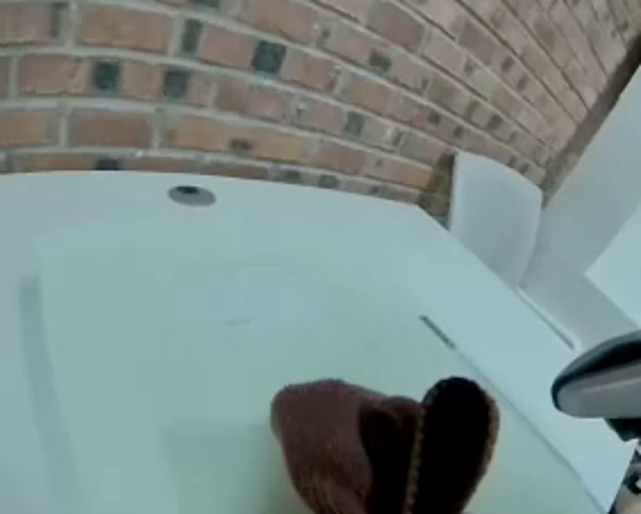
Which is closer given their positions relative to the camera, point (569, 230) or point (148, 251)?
point (148, 251)

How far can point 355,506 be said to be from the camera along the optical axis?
80mm

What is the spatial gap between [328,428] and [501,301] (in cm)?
48.8

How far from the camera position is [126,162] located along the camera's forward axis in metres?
0.46

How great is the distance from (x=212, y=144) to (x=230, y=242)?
0.20 metres

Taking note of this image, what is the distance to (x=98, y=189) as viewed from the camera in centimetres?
39.0

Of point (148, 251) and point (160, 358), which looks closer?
point (160, 358)

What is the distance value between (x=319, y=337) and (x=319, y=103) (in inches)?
15.75

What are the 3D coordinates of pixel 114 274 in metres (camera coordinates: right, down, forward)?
(-0.174, 0.007, 0.282)

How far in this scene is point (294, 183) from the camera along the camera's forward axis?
0.61 meters

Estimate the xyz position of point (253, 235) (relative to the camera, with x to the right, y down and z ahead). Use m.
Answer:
(-0.076, -0.026, 0.406)

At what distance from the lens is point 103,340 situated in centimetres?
22.3

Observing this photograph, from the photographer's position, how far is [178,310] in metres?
0.27

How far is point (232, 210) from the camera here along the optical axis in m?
0.44

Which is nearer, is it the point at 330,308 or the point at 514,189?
the point at 330,308

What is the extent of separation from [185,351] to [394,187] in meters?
0.60

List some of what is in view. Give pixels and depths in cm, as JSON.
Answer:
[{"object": "reddish-brown cloth", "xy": [344, 446], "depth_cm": 8.9}]

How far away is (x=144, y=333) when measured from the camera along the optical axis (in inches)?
9.41
